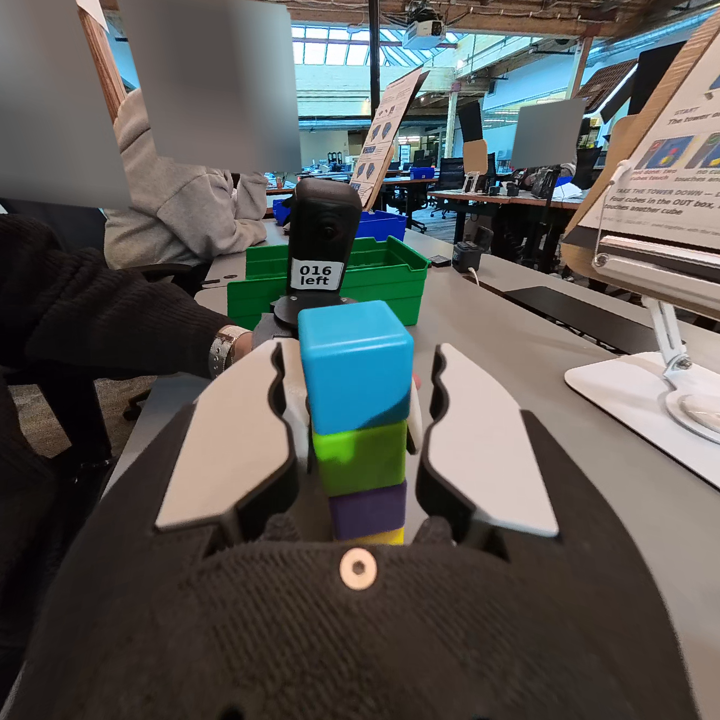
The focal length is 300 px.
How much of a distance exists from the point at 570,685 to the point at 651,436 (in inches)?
13.14

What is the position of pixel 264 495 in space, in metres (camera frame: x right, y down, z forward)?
(-0.021, 0.030, 0.067)

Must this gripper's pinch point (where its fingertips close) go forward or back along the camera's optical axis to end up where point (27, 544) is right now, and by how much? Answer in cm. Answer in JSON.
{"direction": "forward", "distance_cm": 7.4}

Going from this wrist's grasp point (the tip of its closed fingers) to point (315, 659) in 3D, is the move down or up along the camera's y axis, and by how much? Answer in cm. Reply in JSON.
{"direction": "down", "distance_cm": 4.8}

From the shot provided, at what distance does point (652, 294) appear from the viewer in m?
0.244

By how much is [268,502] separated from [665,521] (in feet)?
0.952

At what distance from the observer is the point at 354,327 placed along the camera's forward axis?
0.369 ft

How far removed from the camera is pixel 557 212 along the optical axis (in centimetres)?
181.8

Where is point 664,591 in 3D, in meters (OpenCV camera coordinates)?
(0.182, 0.138, 0.180)

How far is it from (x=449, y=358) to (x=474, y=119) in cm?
302.0

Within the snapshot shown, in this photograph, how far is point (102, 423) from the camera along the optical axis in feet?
1.365

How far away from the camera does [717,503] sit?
8.80 inches

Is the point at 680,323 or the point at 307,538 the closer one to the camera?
the point at 307,538

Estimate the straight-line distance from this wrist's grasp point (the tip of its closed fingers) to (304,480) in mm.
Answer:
161

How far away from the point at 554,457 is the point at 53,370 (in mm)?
467

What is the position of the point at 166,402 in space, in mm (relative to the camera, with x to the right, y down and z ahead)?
(-224, 49, 349)

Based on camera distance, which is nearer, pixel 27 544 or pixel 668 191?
pixel 27 544

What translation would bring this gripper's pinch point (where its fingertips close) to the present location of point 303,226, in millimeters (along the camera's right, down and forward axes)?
(-37, -80, 52)

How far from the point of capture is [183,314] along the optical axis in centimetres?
31.0

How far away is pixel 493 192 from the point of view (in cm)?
238.0

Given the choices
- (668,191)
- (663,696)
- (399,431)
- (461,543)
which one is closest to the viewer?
(663,696)

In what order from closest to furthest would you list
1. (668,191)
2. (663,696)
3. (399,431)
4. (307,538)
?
(663,696), (399,431), (307,538), (668,191)

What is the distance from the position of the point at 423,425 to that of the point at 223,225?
0.913m

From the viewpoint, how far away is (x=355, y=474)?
0.133 metres

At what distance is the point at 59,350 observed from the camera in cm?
30.3

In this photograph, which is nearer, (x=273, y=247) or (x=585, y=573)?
(x=585, y=573)

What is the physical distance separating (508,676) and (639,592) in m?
0.031
